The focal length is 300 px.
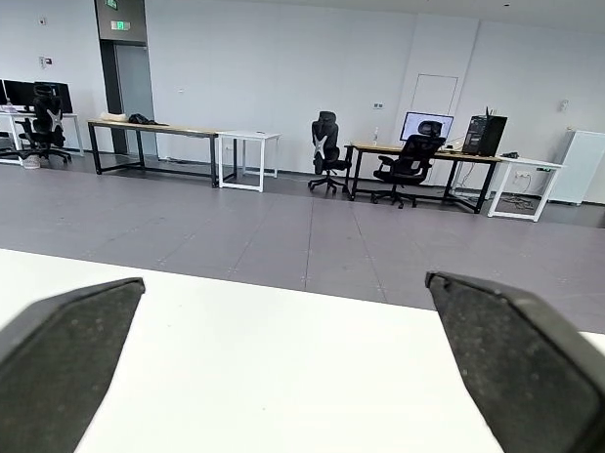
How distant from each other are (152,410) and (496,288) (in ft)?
0.759

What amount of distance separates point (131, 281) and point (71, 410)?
3.8 cm

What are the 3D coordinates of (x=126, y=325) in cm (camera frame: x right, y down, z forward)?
(-5.2, 2.9, 8.4)

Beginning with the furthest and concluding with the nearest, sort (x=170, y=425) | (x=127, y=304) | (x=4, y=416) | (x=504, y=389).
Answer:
(x=170, y=425) → (x=127, y=304) → (x=504, y=389) → (x=4, y=416)

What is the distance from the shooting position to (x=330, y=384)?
0.236 m

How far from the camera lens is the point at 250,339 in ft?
0.896

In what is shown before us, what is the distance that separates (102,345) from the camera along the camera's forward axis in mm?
73

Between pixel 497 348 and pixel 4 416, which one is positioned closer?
pixel 4 416

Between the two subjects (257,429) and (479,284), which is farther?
(257,429)

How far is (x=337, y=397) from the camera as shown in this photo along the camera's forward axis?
0.225 m

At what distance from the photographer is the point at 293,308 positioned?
0.323 metres

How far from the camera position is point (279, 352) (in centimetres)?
26.1

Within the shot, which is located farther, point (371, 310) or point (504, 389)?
point (371, 310)

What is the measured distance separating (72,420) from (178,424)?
0.168m

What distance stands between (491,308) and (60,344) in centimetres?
9.4

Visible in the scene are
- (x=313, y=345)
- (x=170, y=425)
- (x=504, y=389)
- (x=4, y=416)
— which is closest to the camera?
(x=4, y=416)

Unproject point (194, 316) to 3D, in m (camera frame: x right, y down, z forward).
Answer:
(-0.110, 0.093, 0.294)

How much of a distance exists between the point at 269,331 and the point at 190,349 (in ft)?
0.244

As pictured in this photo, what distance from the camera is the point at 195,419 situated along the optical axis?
7.77 inches

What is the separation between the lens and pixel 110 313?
77 millimetres

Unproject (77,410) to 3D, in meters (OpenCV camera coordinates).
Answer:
(-0.050, 0.041, 0.061)

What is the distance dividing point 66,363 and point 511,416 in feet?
0.306

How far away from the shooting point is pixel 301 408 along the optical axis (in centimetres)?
21.3
